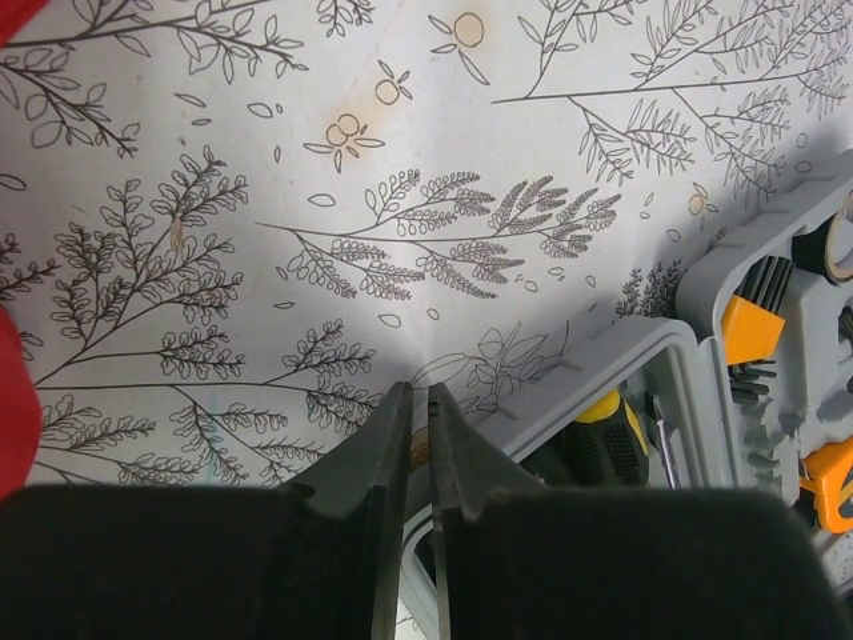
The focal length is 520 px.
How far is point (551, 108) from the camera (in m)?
0.146
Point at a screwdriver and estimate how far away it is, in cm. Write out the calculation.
Position in the image: (605, 446)
Edge pixels: (569, 461), (641, 432)
Apparent span = sqrt((641 - 569)^2 + (461 - 432)^2) = 78 px
Real span: about 2.4 cm
Depth = focal length * real span / apparent span = 520 * 2.4 / 78 = 16.0 cm
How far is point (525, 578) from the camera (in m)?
0.033
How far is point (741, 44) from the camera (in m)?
0.173
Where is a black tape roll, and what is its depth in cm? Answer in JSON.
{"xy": [813, 247], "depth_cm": 20.0}
